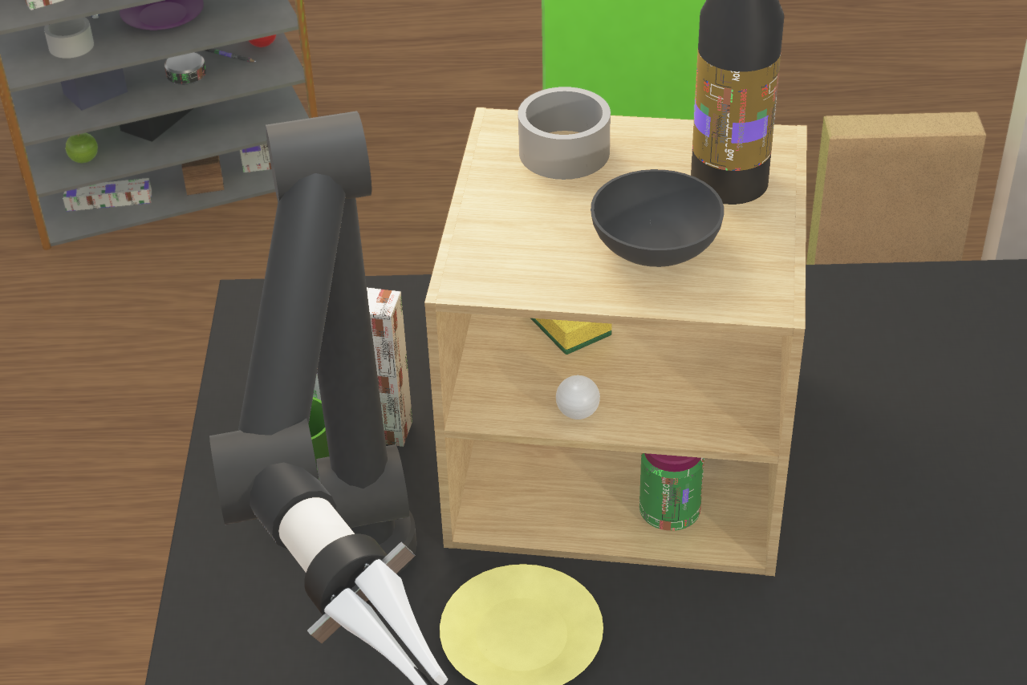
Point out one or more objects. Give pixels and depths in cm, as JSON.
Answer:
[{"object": "jar", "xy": [671, 490], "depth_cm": 169.7}, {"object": "bowl", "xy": [657, 216], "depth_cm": 160.2}]

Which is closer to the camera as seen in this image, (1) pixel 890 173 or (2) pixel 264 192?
(1) pixel 890 173

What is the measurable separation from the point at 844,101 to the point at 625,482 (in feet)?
7.904

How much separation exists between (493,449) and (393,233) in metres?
1.871

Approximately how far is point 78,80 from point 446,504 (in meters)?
2.119

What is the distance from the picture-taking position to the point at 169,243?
11.990 ft

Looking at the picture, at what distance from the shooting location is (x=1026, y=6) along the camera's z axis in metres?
4.296

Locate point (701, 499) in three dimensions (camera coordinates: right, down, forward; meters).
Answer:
(0.198, 0.165, 1.777)

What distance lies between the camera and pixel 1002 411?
1.877 metres

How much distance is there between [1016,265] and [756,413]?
0.593 meters

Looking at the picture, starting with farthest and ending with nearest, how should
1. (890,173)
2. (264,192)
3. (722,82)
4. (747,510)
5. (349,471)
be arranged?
(264,192)
(890,173)
(747,510)
(349,471)
(722,82)

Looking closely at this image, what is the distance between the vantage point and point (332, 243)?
143.9 centimetres

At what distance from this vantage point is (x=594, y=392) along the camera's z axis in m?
1.619

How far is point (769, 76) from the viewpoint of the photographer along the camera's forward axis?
1538 millimetres

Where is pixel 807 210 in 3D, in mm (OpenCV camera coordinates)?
(643, -289, 3687)

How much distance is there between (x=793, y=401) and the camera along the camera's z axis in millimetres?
1546

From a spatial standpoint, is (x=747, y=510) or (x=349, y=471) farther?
(x=747, y=510)

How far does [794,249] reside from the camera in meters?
1.571
